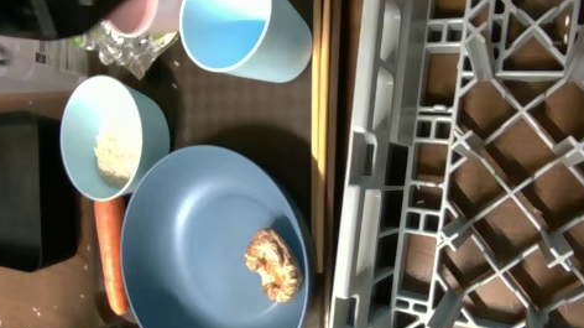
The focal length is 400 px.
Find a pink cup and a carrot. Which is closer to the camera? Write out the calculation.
Pink cup: pixel (147, 14), depth ≈ 29.0 cm
Carrot: pixel (109, 209), depth ≈ 41.5 cm
Compare the depths: 29.0 < 41.5
Answer: pink cup
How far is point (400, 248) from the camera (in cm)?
29.9
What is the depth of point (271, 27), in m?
0.262
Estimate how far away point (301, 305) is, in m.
0.336
